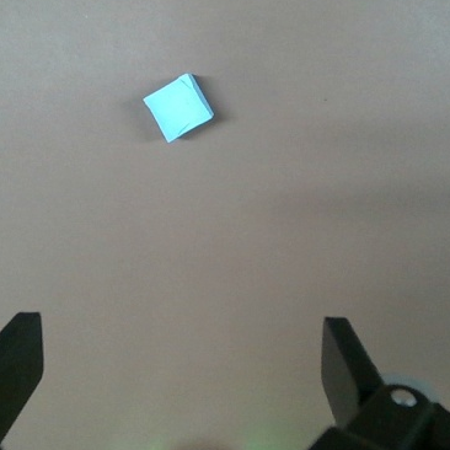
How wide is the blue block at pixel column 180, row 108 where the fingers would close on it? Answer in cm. approximately 6.2 cm
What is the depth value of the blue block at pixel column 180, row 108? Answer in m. approximately 0.563 m
